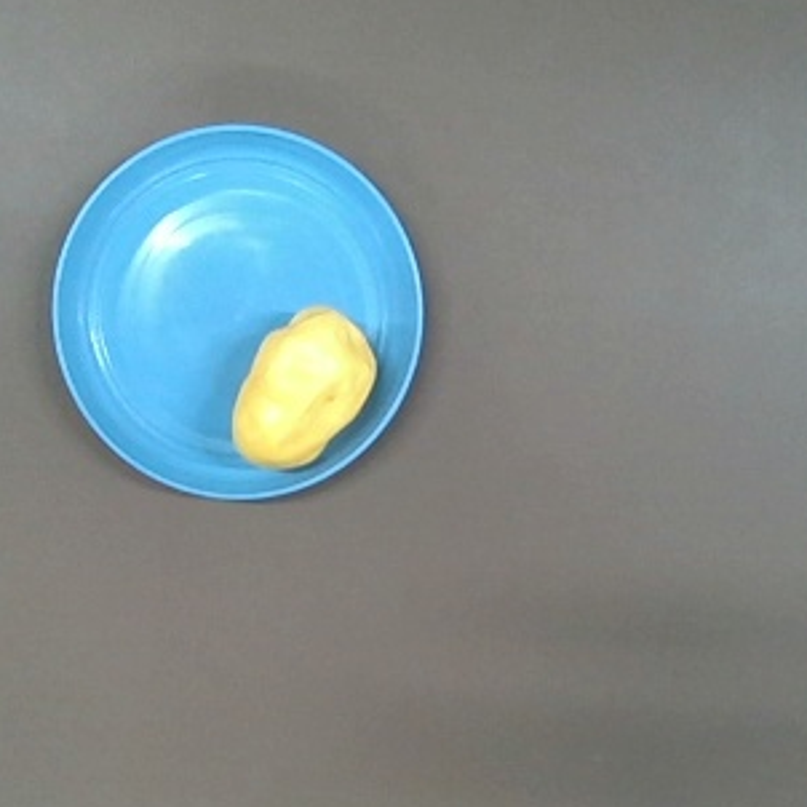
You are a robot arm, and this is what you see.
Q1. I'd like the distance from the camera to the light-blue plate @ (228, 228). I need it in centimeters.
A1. 56.8 centimeters

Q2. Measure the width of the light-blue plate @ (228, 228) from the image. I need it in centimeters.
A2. 20.0 centimeters

